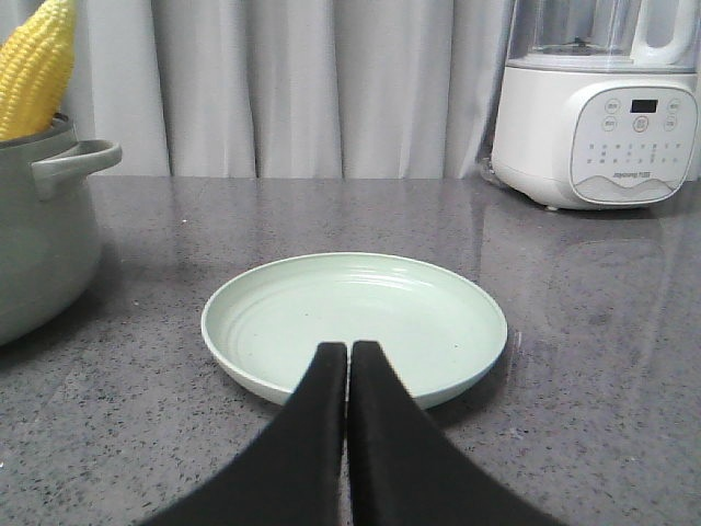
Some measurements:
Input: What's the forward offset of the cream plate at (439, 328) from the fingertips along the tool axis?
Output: Looks like 23.7 cm.
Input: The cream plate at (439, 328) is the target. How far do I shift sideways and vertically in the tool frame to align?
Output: Go 6.4 cm right and 12.3 cm down.
